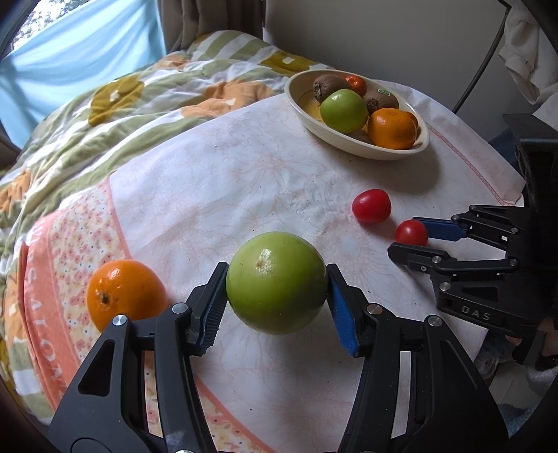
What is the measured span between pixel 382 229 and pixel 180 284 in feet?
0.571

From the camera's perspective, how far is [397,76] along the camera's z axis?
656mm

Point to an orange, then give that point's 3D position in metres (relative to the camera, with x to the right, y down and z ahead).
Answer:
(126, 292), at (-0.086, 0.045, 0.093)

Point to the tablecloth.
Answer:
(223,174)

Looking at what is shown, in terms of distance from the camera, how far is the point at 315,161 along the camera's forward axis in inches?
8.35

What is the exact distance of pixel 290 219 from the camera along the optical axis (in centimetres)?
17.6

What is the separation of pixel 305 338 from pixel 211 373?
0.070 meters

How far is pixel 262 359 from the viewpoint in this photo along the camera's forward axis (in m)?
0.120

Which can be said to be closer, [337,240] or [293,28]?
[337,240]

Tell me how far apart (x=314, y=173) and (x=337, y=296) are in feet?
0.455

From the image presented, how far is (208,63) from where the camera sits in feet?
2.014

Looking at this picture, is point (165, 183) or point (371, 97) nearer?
point (165, 183)

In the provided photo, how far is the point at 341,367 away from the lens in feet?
0.387

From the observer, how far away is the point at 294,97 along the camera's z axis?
0.796 feet

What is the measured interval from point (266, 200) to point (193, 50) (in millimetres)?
1085

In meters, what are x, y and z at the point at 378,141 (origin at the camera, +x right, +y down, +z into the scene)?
(0.108, -0.077, 0.204)

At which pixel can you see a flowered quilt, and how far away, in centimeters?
[122, 104], 51.6 centimeters

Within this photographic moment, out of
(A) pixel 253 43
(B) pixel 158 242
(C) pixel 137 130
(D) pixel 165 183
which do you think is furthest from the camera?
(A) pixel 253 43

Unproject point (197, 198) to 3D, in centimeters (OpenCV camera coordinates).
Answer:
(-7.1, -1.3, 18.1)

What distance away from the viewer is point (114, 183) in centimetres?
18.3

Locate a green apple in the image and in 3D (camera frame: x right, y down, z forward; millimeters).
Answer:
(277, 282), at (0, 27, 82)
